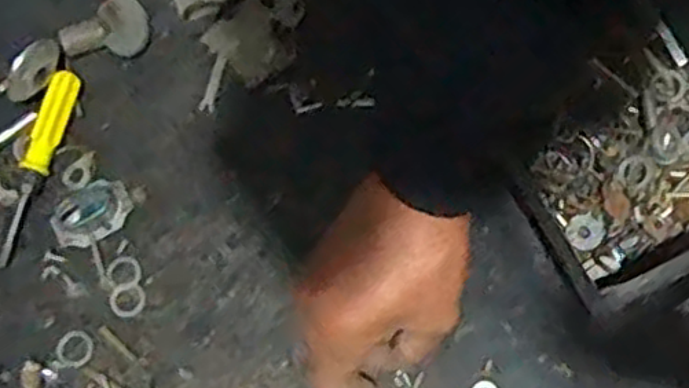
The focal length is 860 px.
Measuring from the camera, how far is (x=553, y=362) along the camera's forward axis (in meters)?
0.489

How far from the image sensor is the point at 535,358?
1.614ft

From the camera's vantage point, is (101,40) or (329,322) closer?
(329,322)

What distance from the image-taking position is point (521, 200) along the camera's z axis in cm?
51.0

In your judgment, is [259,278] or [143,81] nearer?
[259,278]

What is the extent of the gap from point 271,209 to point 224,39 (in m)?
0.128

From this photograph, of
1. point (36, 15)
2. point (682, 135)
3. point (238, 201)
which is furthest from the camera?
point (36, 15)

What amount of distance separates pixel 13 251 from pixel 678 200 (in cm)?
41.2

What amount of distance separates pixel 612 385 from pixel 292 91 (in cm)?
27.5

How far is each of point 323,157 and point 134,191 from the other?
0.405ft

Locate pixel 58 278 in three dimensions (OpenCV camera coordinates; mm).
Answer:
(-176, 52, 546)

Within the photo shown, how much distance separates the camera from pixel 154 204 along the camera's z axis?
559 mm

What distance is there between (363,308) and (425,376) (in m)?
0.103

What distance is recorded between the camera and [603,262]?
0.497 meters

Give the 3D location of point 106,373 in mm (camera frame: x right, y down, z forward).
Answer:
(-140, 107, 521)

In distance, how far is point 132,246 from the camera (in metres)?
0.551

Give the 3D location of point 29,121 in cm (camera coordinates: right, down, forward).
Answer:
(-20.7, -4.8, 58.6)

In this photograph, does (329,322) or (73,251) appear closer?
(329,322)

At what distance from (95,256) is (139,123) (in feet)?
0.308

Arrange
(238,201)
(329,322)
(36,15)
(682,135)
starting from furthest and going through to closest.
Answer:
1. (36,15)
2. (238,201)
3. (682,135)
4. (329,322)

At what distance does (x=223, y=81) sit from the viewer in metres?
0.584

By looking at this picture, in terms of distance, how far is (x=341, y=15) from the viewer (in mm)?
578

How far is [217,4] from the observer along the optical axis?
60.3 centimetres
